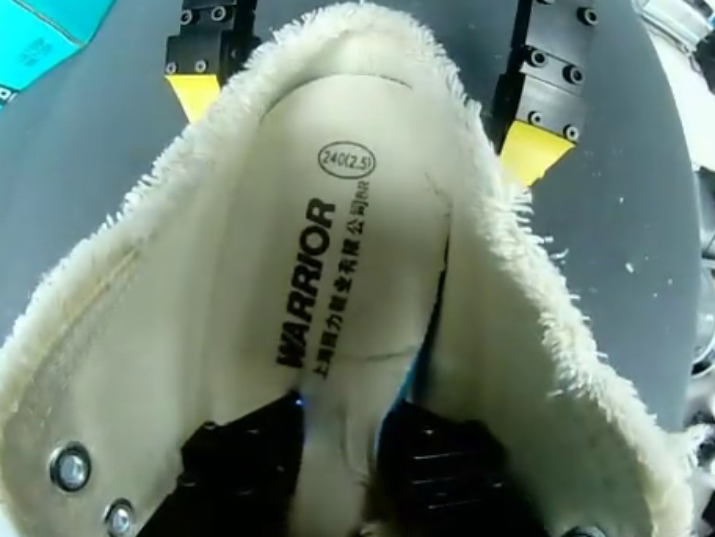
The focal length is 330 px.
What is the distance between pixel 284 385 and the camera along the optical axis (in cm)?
9.8

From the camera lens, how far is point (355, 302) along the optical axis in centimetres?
9.3

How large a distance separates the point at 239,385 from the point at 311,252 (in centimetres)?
4.8

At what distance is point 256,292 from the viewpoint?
94 mm

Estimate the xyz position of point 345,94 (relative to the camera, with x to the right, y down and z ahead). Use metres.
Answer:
(-0.003, -0.056, 0.098)

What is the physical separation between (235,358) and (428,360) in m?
0.059

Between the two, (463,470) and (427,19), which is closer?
(463,470)

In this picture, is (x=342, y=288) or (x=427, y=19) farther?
(x=427, y=19)

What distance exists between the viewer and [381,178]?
0.308 feet

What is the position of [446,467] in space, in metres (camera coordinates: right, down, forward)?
(0.021, 0.045, 0.064)

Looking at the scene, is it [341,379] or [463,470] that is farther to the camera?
[341,379]

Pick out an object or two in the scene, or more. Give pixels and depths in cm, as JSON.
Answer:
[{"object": "insole", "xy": [347, 289], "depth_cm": 9.4}]

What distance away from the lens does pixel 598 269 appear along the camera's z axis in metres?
0.108

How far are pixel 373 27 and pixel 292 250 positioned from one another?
0.230 feet

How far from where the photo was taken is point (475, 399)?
7.7 centimetres

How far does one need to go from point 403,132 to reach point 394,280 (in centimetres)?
4.5

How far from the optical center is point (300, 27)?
0.075 m

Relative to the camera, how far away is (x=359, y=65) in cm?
9.1
